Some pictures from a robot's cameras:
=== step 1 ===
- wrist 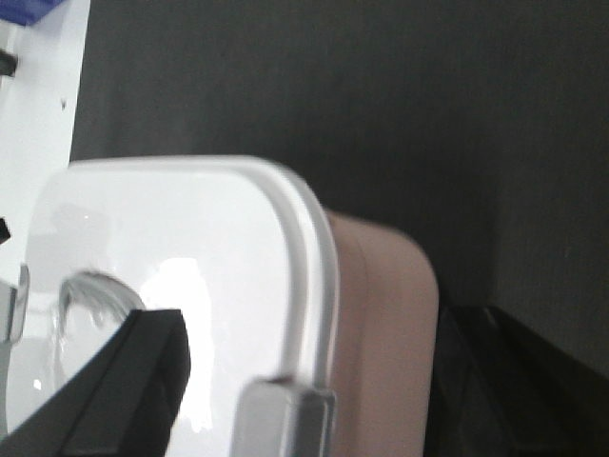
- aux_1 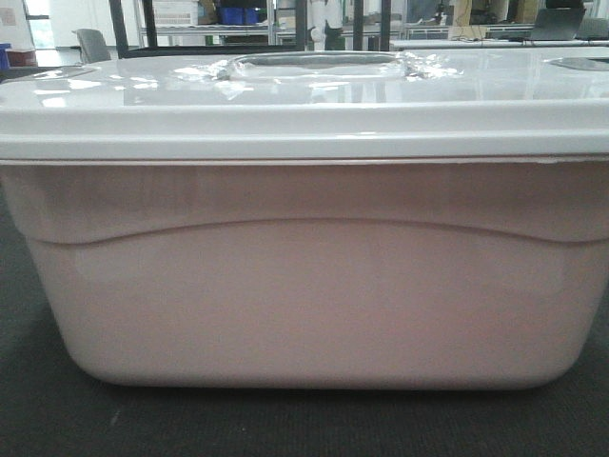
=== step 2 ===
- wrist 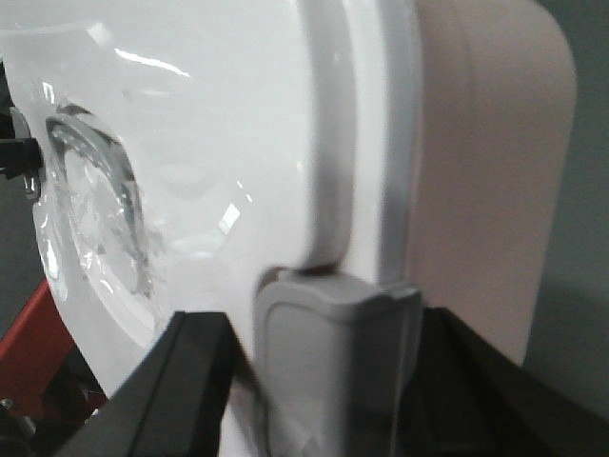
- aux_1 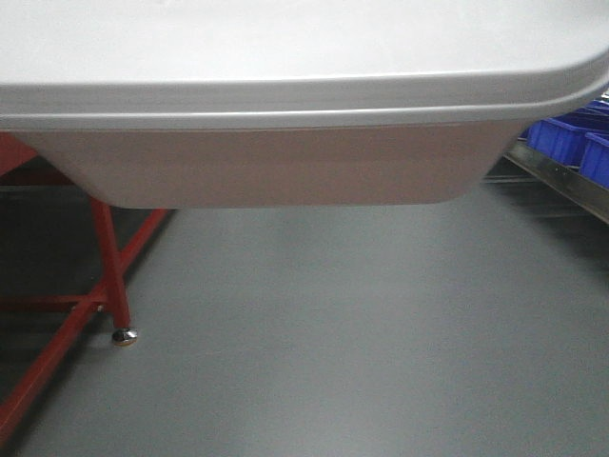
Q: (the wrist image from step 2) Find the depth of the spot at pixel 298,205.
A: I'd say 3.4 in.
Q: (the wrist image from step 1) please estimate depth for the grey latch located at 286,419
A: Its depth is about 5.2 in.
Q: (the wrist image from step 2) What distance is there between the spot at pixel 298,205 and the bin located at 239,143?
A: Close to 0.8 in.
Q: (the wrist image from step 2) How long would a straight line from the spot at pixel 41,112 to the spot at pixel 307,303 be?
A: About 7.6 in apart.
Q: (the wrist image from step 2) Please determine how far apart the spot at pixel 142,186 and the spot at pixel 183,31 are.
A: Roughly 2.1 in.
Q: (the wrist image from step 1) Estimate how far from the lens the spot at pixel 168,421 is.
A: 3.8 in from the camera.
